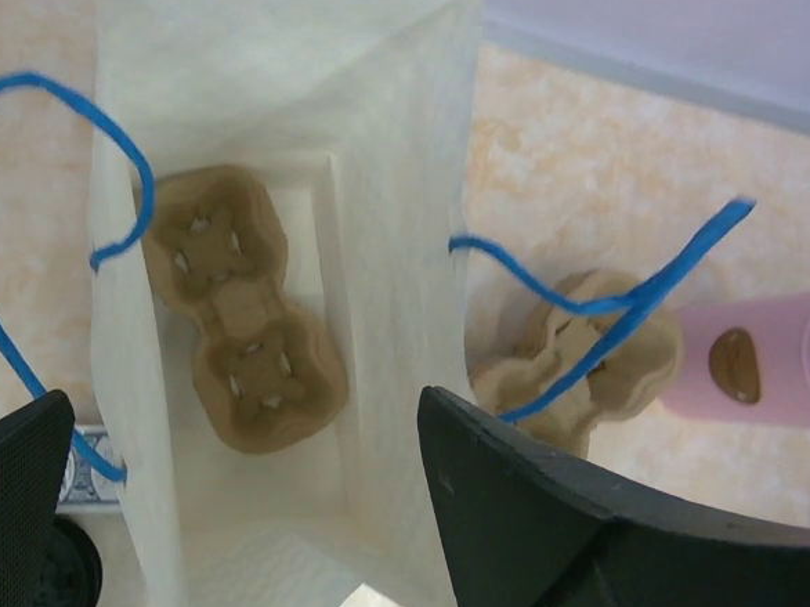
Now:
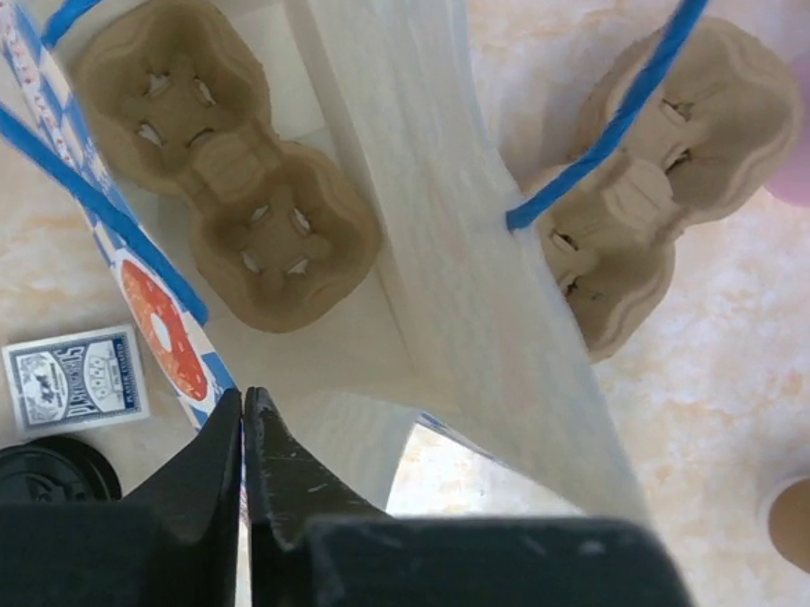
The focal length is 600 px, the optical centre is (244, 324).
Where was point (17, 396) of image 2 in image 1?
hidden
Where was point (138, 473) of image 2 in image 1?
[118, 561]
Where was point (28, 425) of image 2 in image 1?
hidden
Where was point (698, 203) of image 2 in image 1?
[608, 405]
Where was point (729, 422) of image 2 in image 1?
hidden
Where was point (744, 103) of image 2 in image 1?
[644, 335]
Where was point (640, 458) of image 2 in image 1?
out of view
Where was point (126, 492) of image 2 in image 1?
[103, 578]
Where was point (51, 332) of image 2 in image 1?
hidden
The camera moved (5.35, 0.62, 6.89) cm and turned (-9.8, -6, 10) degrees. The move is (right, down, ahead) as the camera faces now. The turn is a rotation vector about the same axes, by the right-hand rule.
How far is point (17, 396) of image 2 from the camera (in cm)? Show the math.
Match in image 1: hidden, so can't triangulate
Depth by eye ~ 40.2 cm
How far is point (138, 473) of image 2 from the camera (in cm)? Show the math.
Match in image 1: (118, 561)
Lens distortion: small
With the camera's turn undone = (118, 561) rotated by (9.8, 6, -10) degrees = (219, 459)
Parallax in x = 219 - 138 = 81 px
Pixels from centre = 219 - 244 = -25 px
Depth = (focal length * move right - pixels from centre * move ahead) / parallax = (600 * 5.35 - (-25) * 6.89) / 81 = (3210 - (-172.25)) / 81 = 3382.25 / 81 = 41.8 cm
